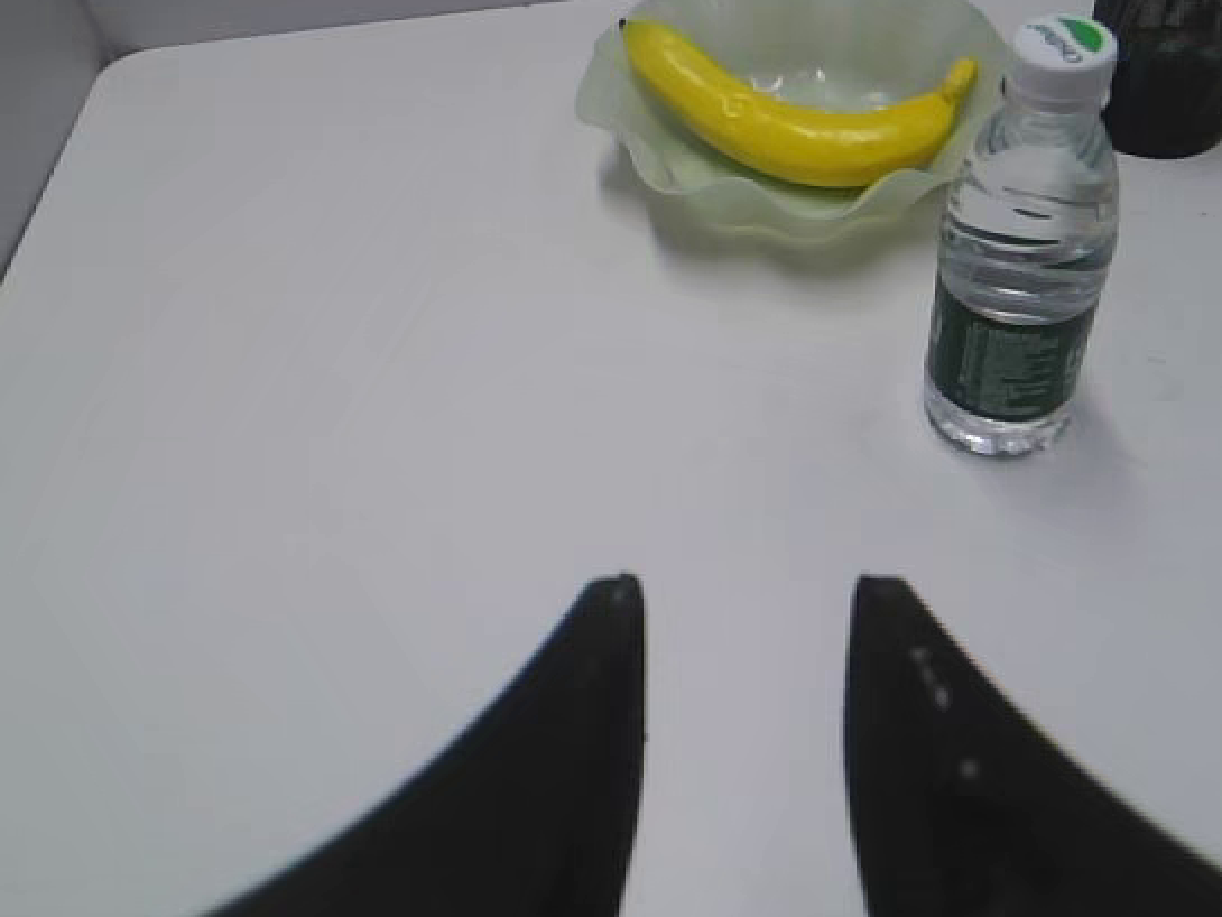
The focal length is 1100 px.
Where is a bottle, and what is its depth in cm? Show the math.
Position in the image: (1028, 220)
Edges: (944, 211), (1111, 257)
Size in the image = sqrt((1111 - 944)^2 + (257 - 211)^2) = 173 px
Real size: about 5.7 cm
Depth = focal length * real size / size in the image = 1100 * 5.7 / 173 = 36.2 cm
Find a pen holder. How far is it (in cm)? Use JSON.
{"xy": [1182, 25], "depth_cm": 51.5}
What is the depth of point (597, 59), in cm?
56.9
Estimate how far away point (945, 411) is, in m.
0.435
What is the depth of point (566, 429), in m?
0.461
